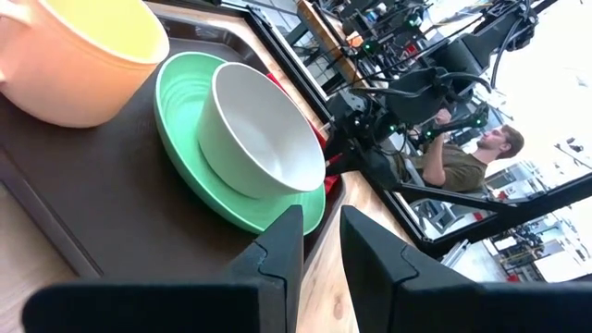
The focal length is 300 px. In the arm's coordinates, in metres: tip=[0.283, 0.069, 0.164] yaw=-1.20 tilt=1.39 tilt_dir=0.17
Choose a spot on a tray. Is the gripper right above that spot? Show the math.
Tray: at (93, 180)
Where the gripper would land: below the image
Offset right in the image ≈ -0.072 m
Offset up in the image ≈ 0.104 m
Image right, in the arm's axes = (cos(yaw), sin(yaw)) = (cos(-1.20), sin(-1.20)) = (0.362, -0.932)
Image up, in the arm's axes = (-sin(yaw), cos(yaw)) = (0.932, 0.362)
Move = offset right * image right + offset up * image up = -0.072 * (0.362, -0.932) + 0.104 * (0.932, 0.362) = (0.071, 0.105) m
Target = tip + move = (0.283, 0.069) + (0.071, 0.105) = (0.354, 0.174) m
Distance to move = sqrt(0.071^2 + 0.105^2) = 0.127 m
Lined up (within 0.02 m)? 0.127 >= 0.02, so no
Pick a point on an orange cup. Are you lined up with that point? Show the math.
Orange cup: at (85, 46)
Where the gripper would land: below the image
Offset right in the image ≈ -0.119 m
Offset up in the image ≈ 0.104 m
Image right, in the arm's axes = (cos(yaw), sin(yaw)) = (cos(-1.20), sin(-1.20)) = (0.362, -0.932)
Image up, in the arm's axes = (-sin(yaw), cos(yaw)) = (0.932, 0.362)
Move = offset right * image right + offset up * image up = -0.119 * (0.362, -0.932) + 0.104 * (0.932, 0.362) = (0.054, 0.149) m
Target = tip + move = (0.283, 0.069) + (0.054, 0.149) = (0.337, 0.218) m
Distance to move = sqrt(0.054^2 + 0.149^2) = 0.158 m
Lined up (within 0.02 m)? 0.158 >= 0.02, so no
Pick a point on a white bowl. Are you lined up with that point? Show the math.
White bowl: at (260, 146)
Where the gripper would land: below the image
Offset right in the image ≈ 0.054 m
Offset up in the image ≈ 0.276 m
Image right, in the arm's axes = (cos(yaw), sin(yaw)) = (cos(-1.20), sin(-1.20)) = (0.362, -0.932)
Image up, in the arm's axes = (-sin(yaw), cos(yaw)) = (0.932, 0.362)
Move = offset right * image right + offset up * image up = 0.054 * (0.362, -0.932) + 0.276 * (0.932, 0.362) = (0.277, 0.050) m
Target = tip + move = (0.283, 0.069) + (0.277, 0.050) = (0.560, 0.119) m
Distance to move = sqrt(0.277^2 + 0.050^2) = 0.281 m
Lined up (within 0.02 m)? 0.281 >= 0.02, so no
